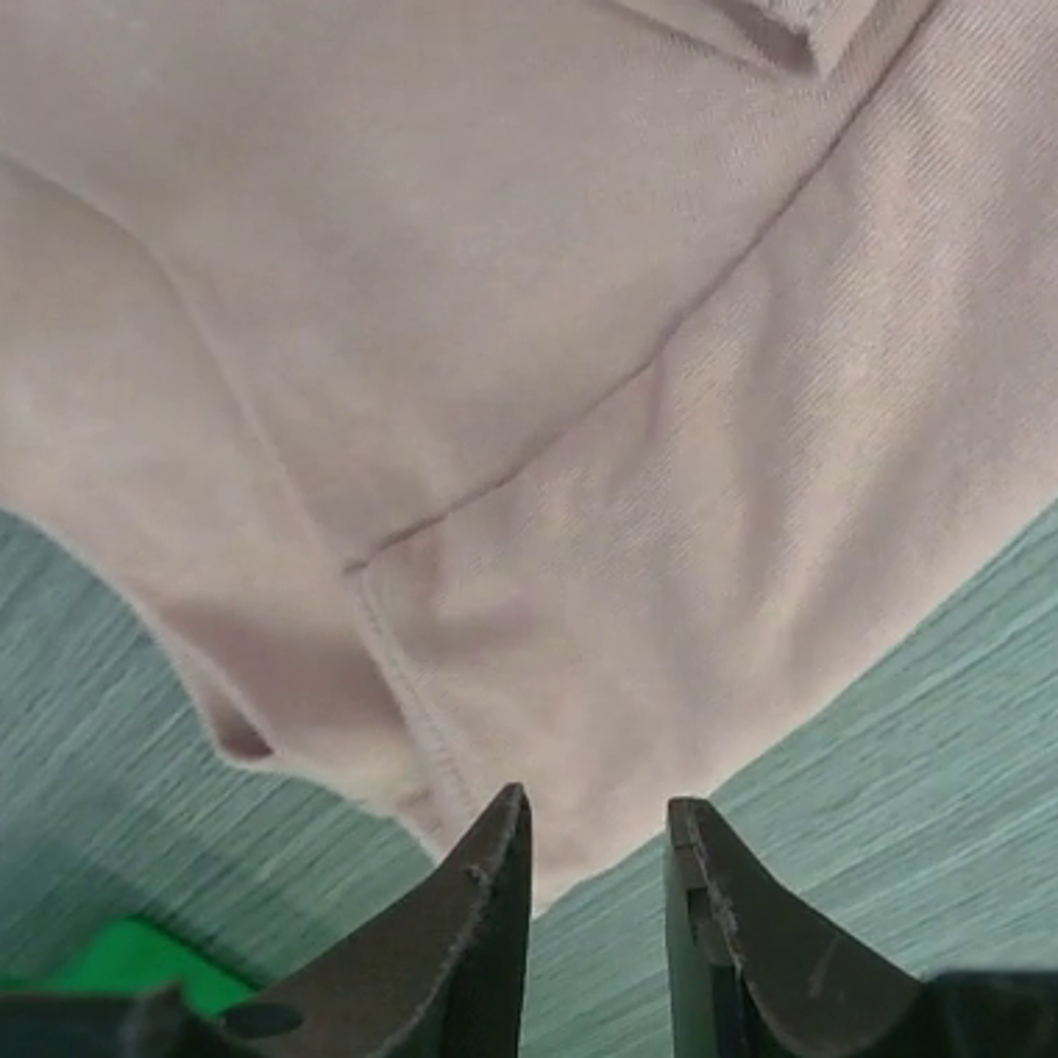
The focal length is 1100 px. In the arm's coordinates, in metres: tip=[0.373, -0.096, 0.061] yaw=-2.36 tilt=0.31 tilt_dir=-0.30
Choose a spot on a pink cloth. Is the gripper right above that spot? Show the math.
Pink cloth: at (530, 382)
Going straight down, the gripper lands at: (639, 660)
Gap right in the image ≈ -0.018 m
Gap up in the image ≈ 0.043 m
Image right, in the arm's axes = (cos(yaw), sin(yaw)) = (cos(-2.36), sin(-2.36)) = (-0.710, -0.704)
Image up, in the arm's axes = (-sin(yaw), cos(yaw)) = (0.704, -0.710)
Move = gap right × image right + gap up × image up = -0.018 × (-0.710, -0.704) + 0.043 × (0.704, -0.710) = (0.043, -0.018) m
Target = tip + move = (0.373, -0.096) + (0.043, -0.018) = (0.416, -0.114) m
Length of the move = √(0.043² + (-0.018)²) = 0.047 m
Lined up (within 0.02 m)? 0.047 ≥ 0.02, so no
